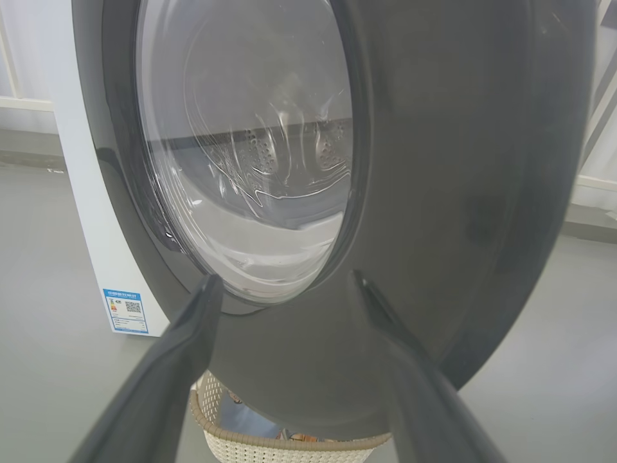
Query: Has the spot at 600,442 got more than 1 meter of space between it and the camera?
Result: Nope.
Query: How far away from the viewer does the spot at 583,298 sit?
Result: Somewhere near 101.3 centimeters.
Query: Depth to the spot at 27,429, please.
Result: Maybe 44.9 centimeters.
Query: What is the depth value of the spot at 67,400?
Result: I'd say 49.9 centimeters.
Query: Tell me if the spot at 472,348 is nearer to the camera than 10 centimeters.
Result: Nope.
